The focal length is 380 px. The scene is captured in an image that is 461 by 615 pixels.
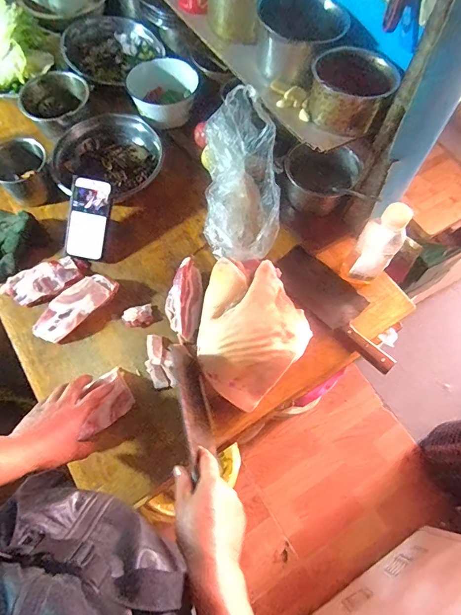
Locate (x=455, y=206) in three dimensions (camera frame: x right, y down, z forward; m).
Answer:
(0.489, -0.219, 0.829)

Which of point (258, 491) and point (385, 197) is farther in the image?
point (258, 491)

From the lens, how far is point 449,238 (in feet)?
3.326

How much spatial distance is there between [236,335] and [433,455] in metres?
1.038

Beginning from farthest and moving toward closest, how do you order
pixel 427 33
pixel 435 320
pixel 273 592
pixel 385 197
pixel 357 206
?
pixel 435 320 → pixel 273 592 → pixel 357 206 → pixel 385 197 → pixel 427 33

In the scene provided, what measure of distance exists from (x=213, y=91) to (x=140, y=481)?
0.804m

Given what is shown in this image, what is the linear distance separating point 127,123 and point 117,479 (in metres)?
0.722

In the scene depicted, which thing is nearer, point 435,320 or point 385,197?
point 385,197

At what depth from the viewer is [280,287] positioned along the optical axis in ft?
2.217

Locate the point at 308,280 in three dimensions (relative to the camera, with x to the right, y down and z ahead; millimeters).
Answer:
(157, -54, 765)

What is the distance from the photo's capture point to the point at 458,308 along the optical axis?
1.570 m

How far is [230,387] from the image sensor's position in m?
0.636

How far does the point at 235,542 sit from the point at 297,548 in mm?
968

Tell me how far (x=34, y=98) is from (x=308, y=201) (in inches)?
25.86

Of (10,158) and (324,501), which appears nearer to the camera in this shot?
(10,158)

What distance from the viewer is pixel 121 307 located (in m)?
0.740

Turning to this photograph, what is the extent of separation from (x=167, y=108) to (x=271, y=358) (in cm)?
59.7

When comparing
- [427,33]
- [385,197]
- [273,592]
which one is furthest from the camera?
[273,592]

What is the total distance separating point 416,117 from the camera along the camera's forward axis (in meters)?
0.544

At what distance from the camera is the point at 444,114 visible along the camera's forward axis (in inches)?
22.22

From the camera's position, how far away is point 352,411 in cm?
143.1

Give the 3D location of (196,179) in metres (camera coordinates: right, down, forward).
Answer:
(-0.077, -0.287, 0.857)

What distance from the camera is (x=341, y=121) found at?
60.0 cm
